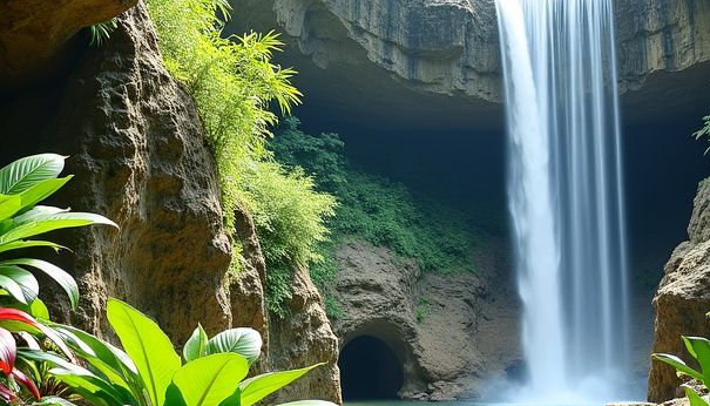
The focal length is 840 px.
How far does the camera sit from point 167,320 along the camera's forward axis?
19.0ft

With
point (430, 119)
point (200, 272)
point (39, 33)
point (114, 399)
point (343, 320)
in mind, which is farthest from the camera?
point (430, 119)

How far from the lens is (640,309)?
719 inches

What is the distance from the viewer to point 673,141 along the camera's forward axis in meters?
19.4

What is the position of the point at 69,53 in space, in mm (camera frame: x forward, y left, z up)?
(5277, 1734, 925)

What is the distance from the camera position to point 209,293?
6.01m

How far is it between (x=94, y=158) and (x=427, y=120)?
49.0ft

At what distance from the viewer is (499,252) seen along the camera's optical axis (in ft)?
64.7

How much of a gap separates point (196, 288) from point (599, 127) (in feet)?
42.2

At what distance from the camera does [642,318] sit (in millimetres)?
18014

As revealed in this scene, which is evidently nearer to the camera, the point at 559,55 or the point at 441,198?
the point at 559,55

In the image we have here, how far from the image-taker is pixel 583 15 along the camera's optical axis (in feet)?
55.5

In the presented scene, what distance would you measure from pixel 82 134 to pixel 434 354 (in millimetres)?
13240

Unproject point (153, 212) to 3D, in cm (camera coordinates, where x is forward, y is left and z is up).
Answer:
(563, 130, -5)

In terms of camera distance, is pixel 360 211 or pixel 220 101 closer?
pixel 220 101

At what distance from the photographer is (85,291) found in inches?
180

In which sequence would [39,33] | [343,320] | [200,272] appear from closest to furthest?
[39,33], [200,272], [343,320]

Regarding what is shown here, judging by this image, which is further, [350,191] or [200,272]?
[350,191]

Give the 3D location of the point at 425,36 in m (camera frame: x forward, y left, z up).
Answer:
(16.71, -1.43, 3.35)

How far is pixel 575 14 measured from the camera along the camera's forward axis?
55.8 feet

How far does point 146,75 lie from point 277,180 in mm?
5805

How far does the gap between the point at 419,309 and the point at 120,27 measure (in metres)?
13.3

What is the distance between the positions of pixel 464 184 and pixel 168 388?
18.1 m
